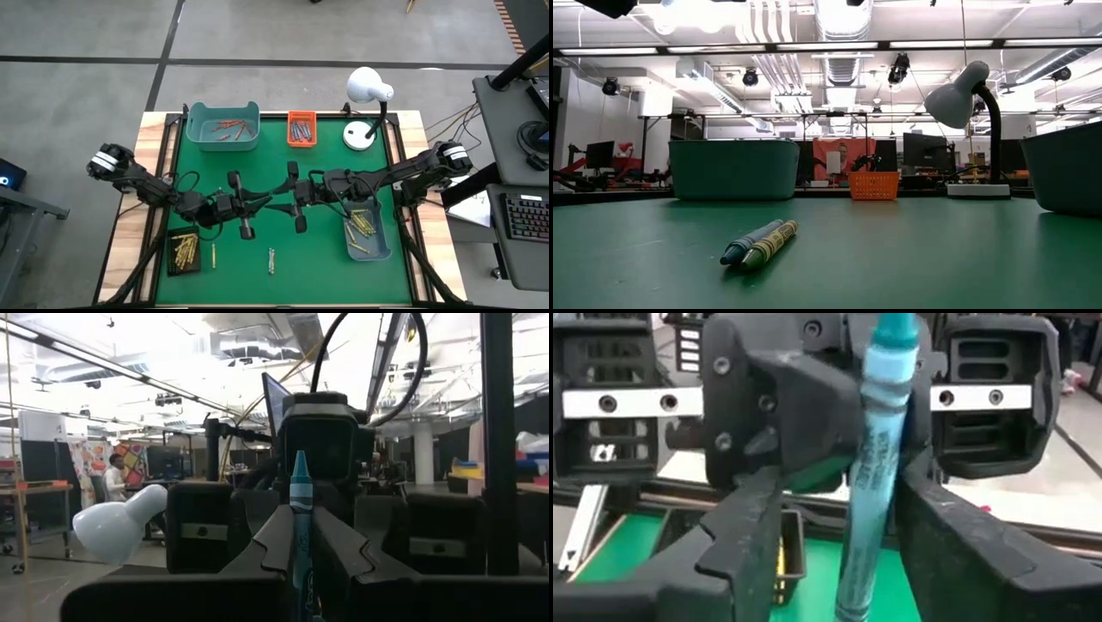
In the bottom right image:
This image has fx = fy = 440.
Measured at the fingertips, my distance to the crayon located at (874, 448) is 2 centimeters.
